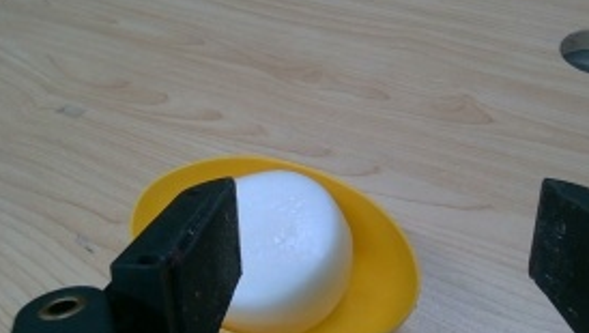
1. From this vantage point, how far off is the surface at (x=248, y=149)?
I'd say 11.7 inches.
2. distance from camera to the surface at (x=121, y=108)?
Roughly 13.7 inches.
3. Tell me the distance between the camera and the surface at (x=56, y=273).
The camera is 10.4 inches from the surface at (x=56, y=273).
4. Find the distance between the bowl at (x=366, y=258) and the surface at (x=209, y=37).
About 10.4 inches apart.
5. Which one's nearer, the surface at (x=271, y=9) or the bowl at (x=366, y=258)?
The bowl at (x=366, y=258) is nearer.
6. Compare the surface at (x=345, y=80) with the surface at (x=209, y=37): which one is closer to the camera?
the surface at (x=345, y=80)
